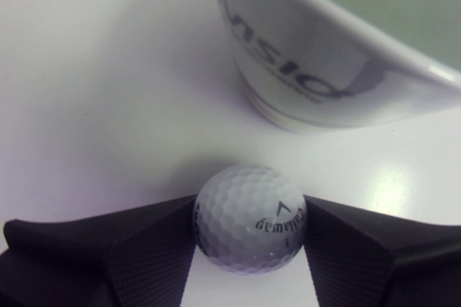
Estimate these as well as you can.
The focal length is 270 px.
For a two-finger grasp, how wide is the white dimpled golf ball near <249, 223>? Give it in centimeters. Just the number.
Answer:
4.9
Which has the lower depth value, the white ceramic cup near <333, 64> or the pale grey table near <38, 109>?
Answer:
white ceramic cup
